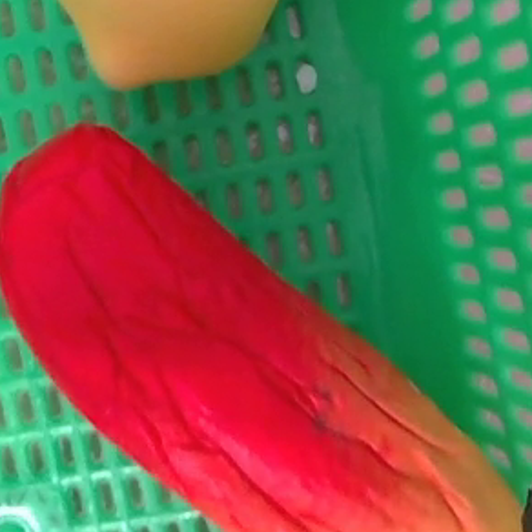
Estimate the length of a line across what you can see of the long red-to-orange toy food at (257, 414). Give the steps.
Actual size ≈ 3.8 cm
Edge pixels: (186, 498), (336, 322)
Apparent size = √((336 - 186)² + (498 - 322)²) = 231 px
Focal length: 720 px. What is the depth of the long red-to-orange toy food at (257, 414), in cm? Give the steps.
Distance from the camera = focal length · actual size / apparent size = 720 · 3.8 / 231 = 11.8 cm
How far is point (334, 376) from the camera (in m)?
0.116
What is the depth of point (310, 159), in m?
0.151
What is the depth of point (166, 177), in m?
0.124
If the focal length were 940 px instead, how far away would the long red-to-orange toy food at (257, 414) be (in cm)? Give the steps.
Distance from the camera = focal length · actual size / apparent size = 940 · 3.8 / 231 = 15.5 cm
